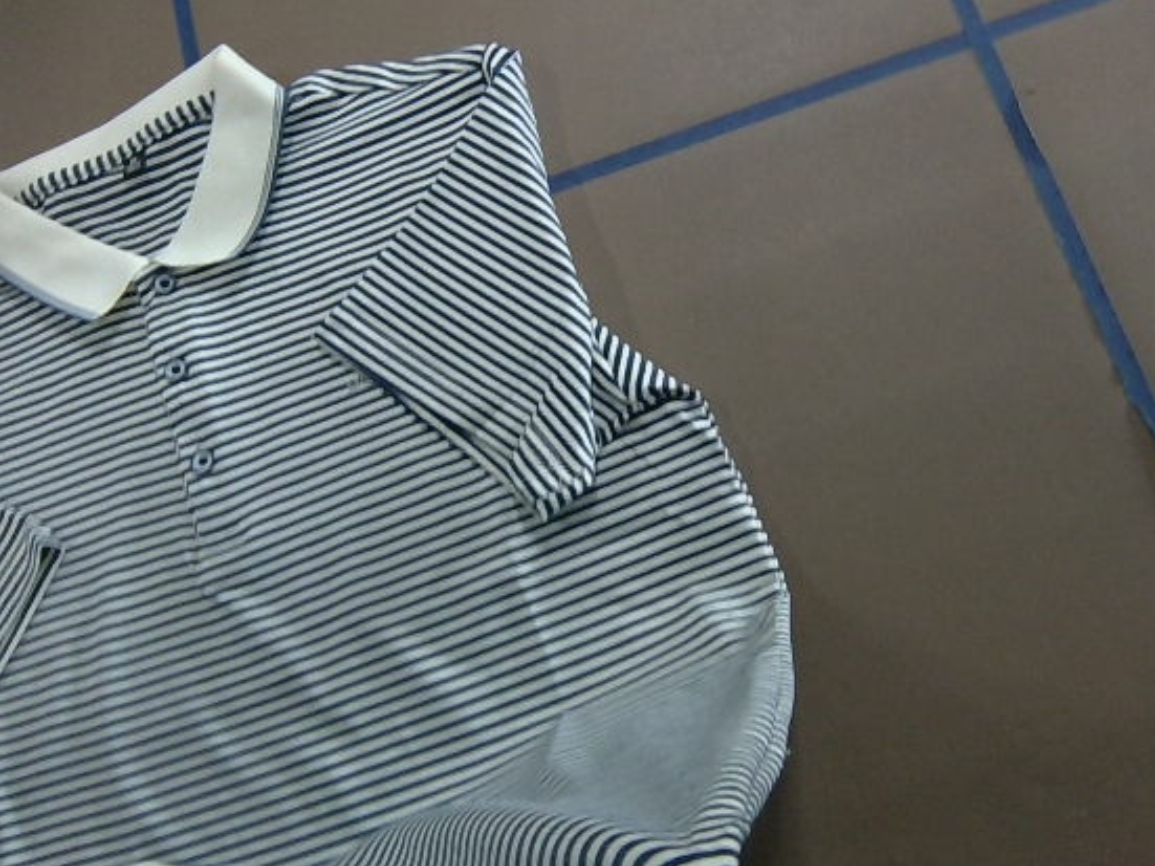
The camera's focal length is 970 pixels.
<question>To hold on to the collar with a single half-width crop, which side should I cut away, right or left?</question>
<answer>right</answer>
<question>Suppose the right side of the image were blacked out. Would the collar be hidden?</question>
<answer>no</answer>
